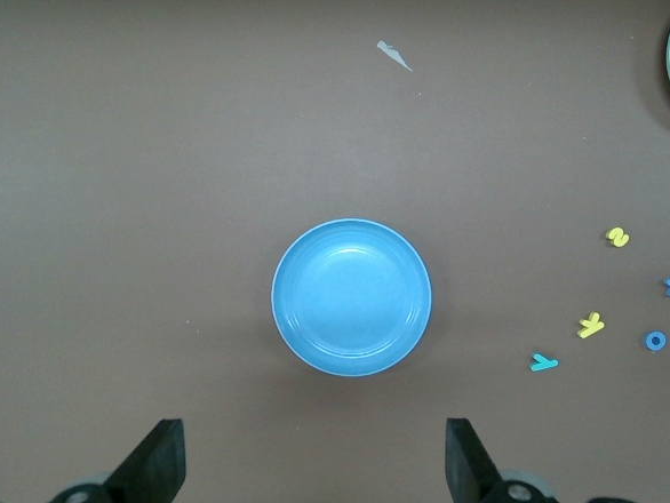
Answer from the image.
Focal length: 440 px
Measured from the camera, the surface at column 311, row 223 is 22.4 inches away.
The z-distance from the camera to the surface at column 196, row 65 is 22.2 inches.
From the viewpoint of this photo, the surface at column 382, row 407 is 22.7 inches away.
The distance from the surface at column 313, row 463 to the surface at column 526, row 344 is 12.6 inches.
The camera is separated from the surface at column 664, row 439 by 22.2 inches.
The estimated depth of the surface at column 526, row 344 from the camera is 22.2 inches.
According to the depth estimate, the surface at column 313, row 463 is 23.0 inches from the camera.
